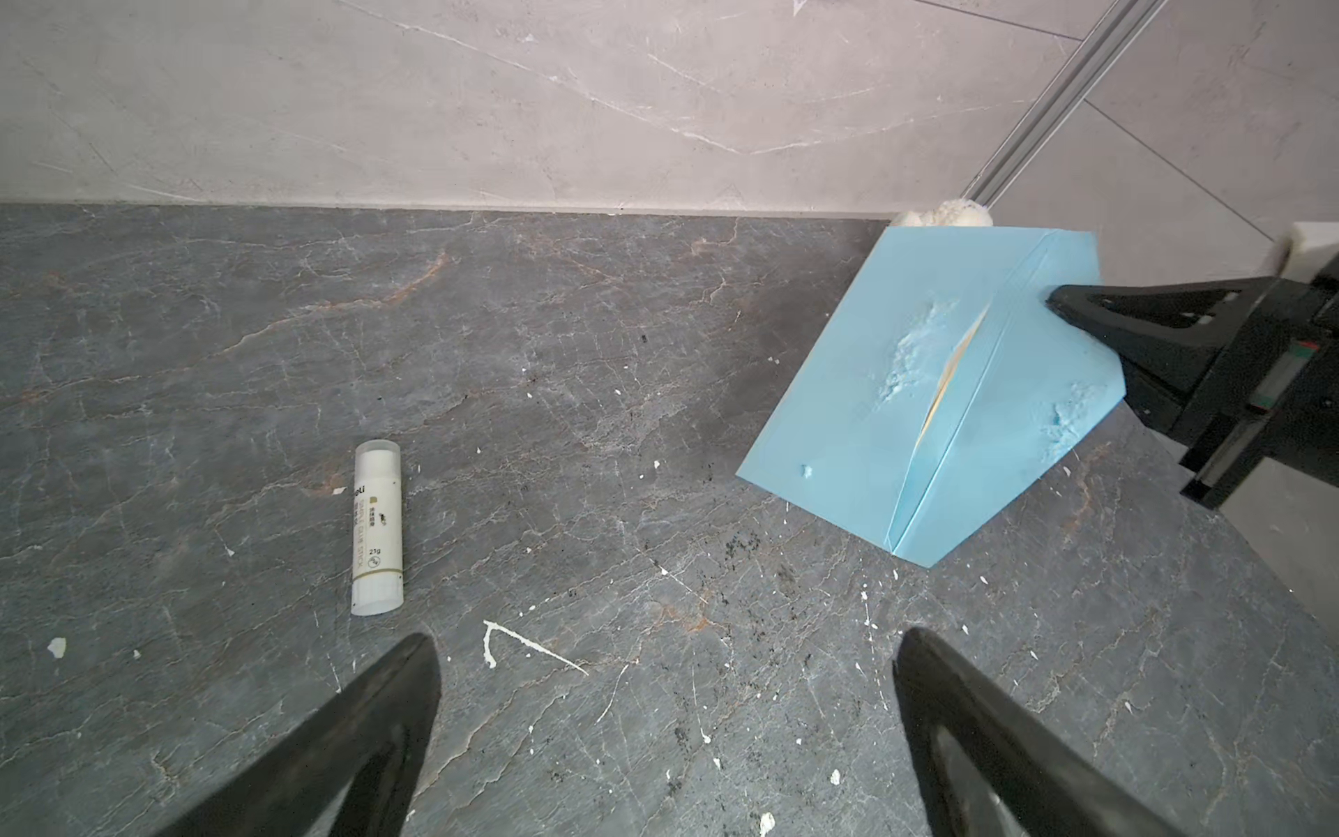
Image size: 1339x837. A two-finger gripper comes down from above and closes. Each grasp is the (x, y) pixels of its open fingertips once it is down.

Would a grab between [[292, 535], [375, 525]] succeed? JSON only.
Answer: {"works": false, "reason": "finger_hits_object"}

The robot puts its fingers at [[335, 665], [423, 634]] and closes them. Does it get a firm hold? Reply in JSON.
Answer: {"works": false, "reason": "misses"}

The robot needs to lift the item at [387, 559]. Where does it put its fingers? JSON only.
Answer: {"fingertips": [[340, 536], [423, 519]]}

